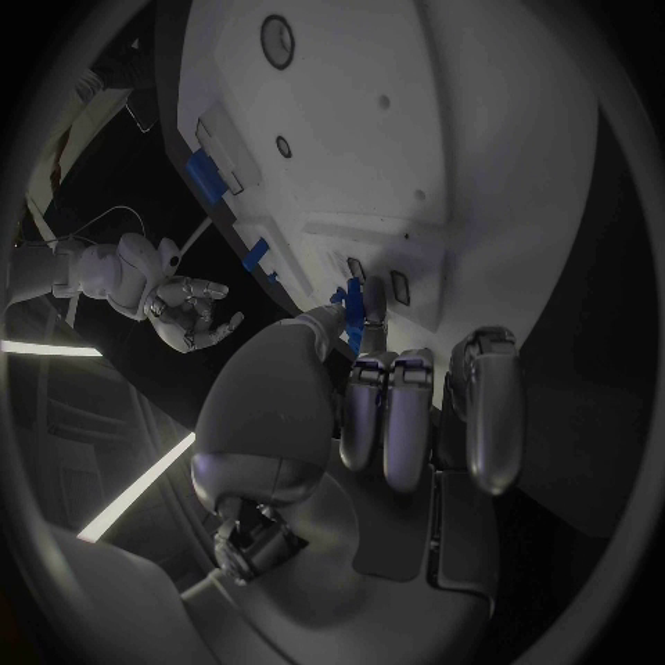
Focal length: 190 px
the surface at (457, 153) range from camera: 0.047m
front-most of the surface at (324, 155), the surface at (417, 333): The surface at (324, 155)
the surface at (399, 254) depth value: 0.094m
the surface at (492, 258) range from camera: 0.062m
